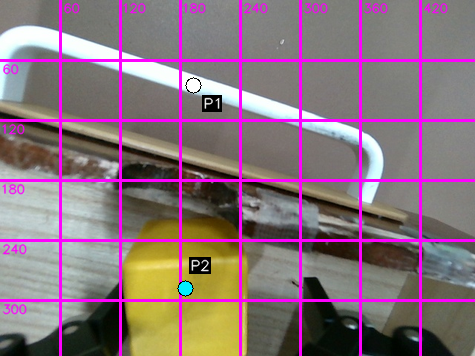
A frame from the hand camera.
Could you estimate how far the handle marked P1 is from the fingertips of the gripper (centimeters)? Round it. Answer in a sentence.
From the fingertips, the distance to the handle marked P1 comes to 11 centimeters.
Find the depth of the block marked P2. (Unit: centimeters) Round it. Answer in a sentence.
Seen from the camera, the block marked P2 lies at a depth of 11 centimeters.
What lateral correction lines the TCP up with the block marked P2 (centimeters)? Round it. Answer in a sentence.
To line the gripper up with the block marked P2, it needs to move 1 centimeter left.
